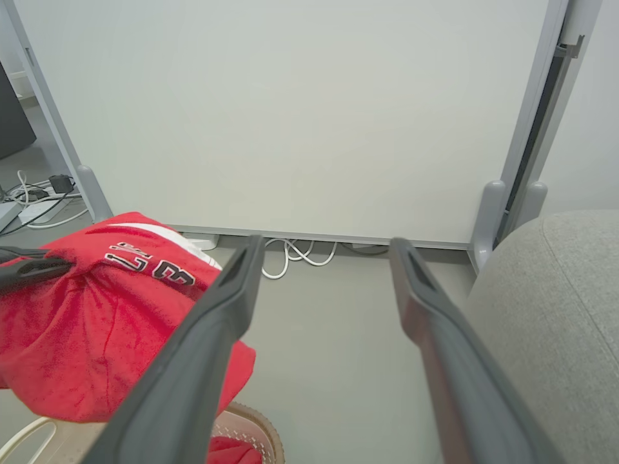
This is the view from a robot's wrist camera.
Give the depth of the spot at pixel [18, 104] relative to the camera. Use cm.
about 174.4 cm
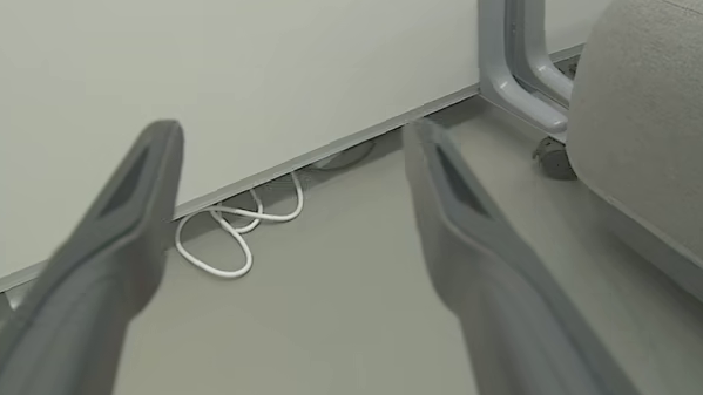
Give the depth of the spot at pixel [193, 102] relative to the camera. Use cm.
about 71.1 cm
